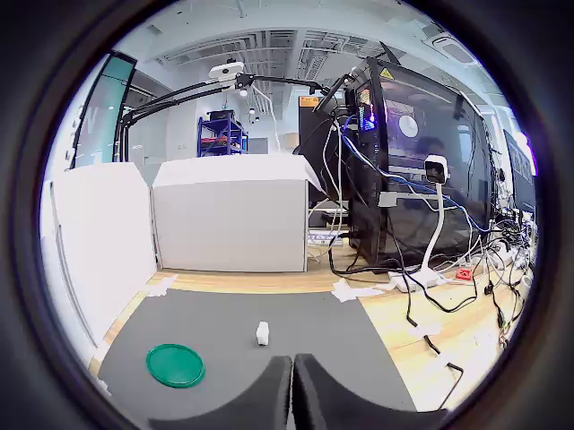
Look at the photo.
distance the spot at pixel column 404, row 139 to the spot at pixel column 291, row 50 (mm) = 3601
which farther the spot at pixel column 188, row 284 or the spot at pixel column 291, row 50 = spot at pixel column 291, row 50
the spot at pixel column 261, row 300 depth (mm) = 415
lens-to-spot at pixel column 448, row 295 distance (mm) = 361
camera range to the spot at pixel column 358, row 42 (mm) = 2512
estimated depth of the spot at pixel column 316, row 98 (mm) = 658
the spot at pixel column 404, row 139 camera depth (mm) = 439
